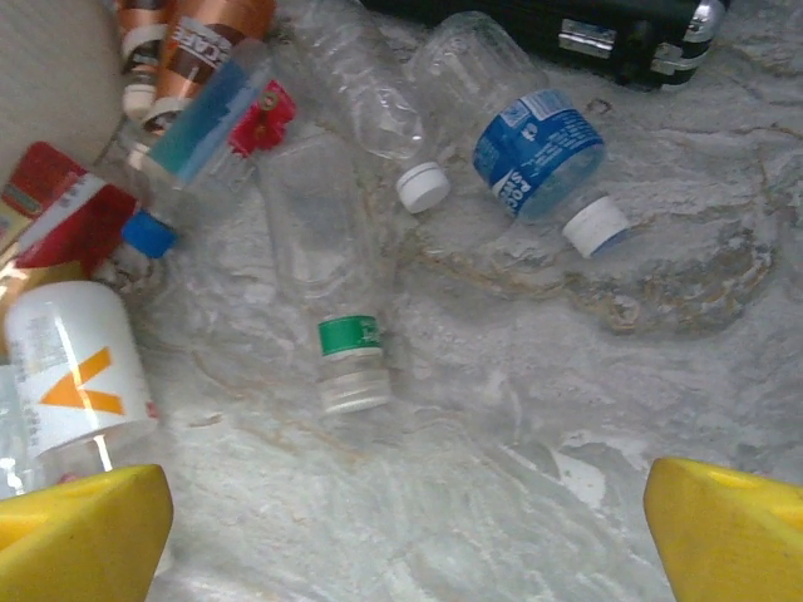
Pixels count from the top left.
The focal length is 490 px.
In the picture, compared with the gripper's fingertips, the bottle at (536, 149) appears higher.
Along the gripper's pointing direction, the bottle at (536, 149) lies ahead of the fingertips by 7.7 inches.
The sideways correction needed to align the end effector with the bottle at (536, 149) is 2.7 inches to the right.
